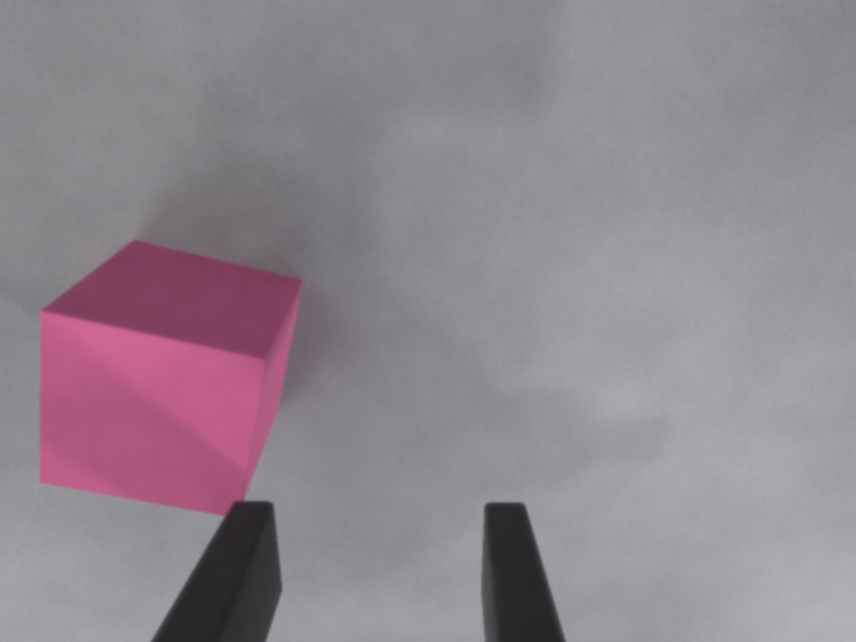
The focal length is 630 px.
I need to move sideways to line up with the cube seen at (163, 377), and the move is 3.3 cm to the left.
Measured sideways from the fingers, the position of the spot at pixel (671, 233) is 5.7 cm to the right.
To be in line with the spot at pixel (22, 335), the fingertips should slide 7.7 cm to the left.
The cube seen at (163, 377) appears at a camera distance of 9.8 cm.
